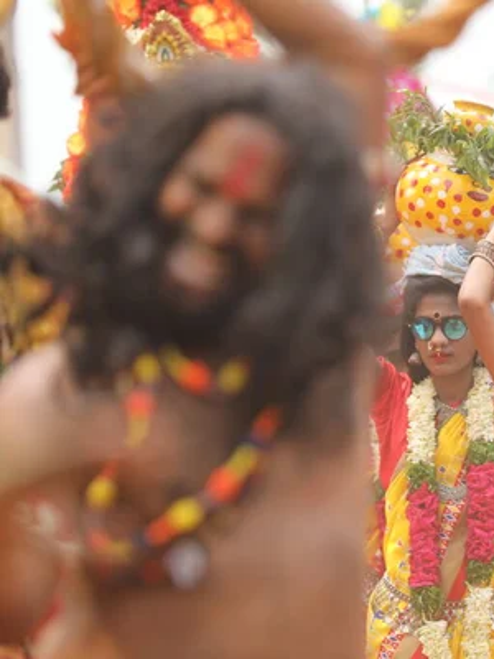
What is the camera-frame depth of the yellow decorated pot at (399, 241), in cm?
1348.2
